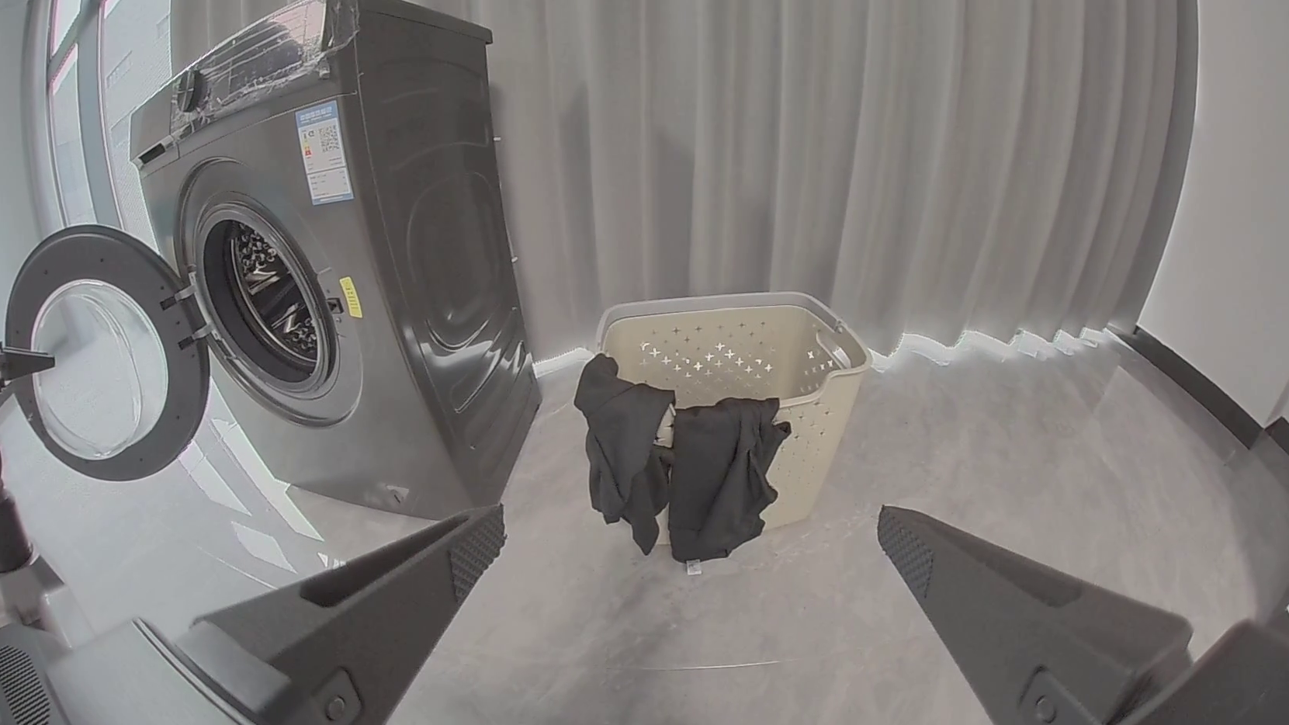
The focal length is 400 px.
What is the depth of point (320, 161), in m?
0.339
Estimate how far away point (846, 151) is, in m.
0.880
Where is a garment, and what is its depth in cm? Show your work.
Pixel: (729, 443)
Edges: (671, 478), (766, 480)
Span in pixels = √((766 − 671)² + (480 − 478)²) = 95 px
True span ≈ 12.2 cm
Depth = focal length × true span / span in pixels = 400 × 12.2 / 95 = 51.4 cm
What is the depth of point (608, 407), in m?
0.442
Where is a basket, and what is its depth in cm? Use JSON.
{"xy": [754, 344], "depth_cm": 74.9}
